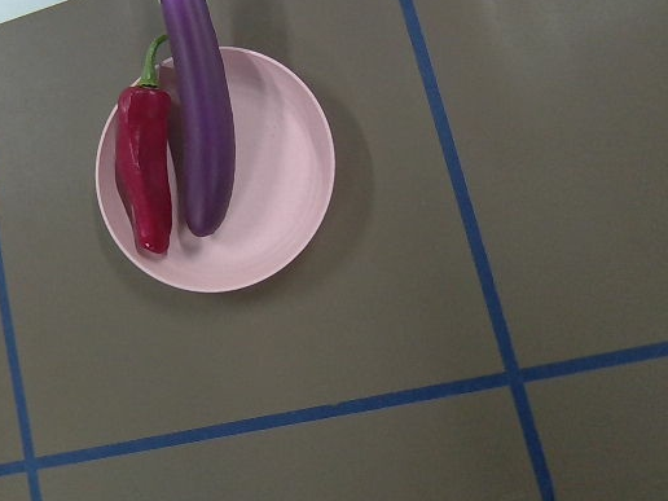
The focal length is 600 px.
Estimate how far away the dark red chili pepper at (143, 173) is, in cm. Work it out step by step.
Physical size ≈ 14.1 cm
Opposite edges: (142, 75), (144, 249)
Size in the image = √((144 - 142)² + (249 - 75)²) = 174 px
Distance from the camera = focal length × physical size / size in the image = 600 × 14.1 / 174 = 48.6 cm
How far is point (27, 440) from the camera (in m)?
0.52
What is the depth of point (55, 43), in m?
0.56
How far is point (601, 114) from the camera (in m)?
0.45
